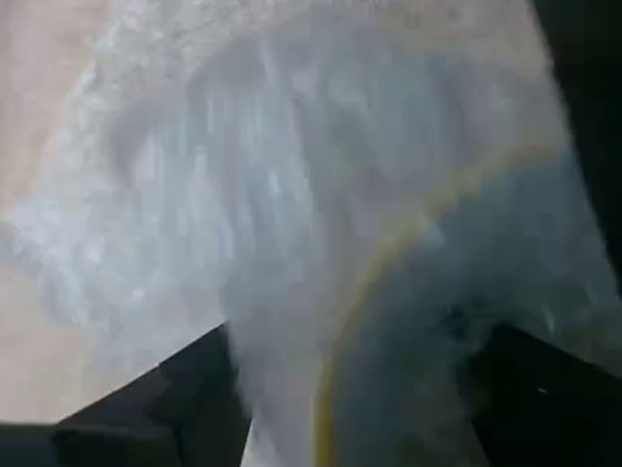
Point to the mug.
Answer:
(324,199)

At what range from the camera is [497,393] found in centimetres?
8.3

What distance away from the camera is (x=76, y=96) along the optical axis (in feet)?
0.539

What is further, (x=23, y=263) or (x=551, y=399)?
(x=23, y=263)

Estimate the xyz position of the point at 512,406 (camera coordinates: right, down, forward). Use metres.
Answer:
(0.035, 0.030, 0.078)

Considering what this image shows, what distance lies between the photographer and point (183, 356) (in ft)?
0.250

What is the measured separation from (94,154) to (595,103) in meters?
0.151

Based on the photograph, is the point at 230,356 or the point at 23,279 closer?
the point at 230,356

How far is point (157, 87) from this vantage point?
0.157 metres

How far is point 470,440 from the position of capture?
99mm

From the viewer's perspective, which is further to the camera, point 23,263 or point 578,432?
point 23,263

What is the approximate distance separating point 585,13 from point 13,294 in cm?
18.7

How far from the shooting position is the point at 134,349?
0.161 metres

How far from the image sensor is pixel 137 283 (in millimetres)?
159

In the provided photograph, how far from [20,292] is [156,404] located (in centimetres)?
13.6

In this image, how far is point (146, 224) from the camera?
0.157 meters

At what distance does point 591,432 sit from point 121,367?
0.483 ft

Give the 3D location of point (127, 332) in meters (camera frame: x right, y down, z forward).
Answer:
(-0.065, 0.035, 0.162)
